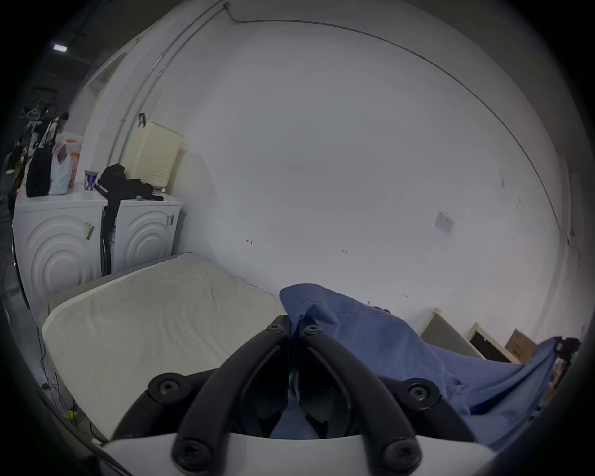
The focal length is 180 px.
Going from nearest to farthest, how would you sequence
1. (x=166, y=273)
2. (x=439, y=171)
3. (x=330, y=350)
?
1. (x=330, y=350)
2. (x=166, y=273)
3. (x=439, y=171)

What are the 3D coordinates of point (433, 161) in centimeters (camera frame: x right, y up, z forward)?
(105.4, 60.1, 101.5)

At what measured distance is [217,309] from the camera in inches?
30.57

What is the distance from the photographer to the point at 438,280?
43.89 inches

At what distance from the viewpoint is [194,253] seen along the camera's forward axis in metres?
1.30

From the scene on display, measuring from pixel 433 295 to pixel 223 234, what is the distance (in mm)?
1763

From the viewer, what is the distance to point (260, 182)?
46.59 inches

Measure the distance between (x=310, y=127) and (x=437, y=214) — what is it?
114.3cm

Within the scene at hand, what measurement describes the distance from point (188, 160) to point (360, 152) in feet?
4.52

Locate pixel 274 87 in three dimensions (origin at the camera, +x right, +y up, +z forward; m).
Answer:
(-0.183, 1.211, 1.065)

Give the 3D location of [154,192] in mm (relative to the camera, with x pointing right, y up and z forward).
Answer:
(-1058, 343, 993)

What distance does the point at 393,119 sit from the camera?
1.01 meters

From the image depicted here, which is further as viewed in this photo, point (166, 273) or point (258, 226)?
point (258, 226)

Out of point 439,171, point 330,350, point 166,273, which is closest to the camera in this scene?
point 330,350

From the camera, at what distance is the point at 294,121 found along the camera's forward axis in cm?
109.4

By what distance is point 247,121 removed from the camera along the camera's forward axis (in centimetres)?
113.1

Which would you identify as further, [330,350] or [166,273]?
[166,273]

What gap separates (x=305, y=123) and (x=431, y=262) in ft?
4.64

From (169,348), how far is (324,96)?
1.71 m

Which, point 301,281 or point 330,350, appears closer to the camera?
point 330,350

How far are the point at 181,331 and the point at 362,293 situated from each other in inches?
45.16

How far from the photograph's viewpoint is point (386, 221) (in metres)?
1.12

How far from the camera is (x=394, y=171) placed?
1.07 m
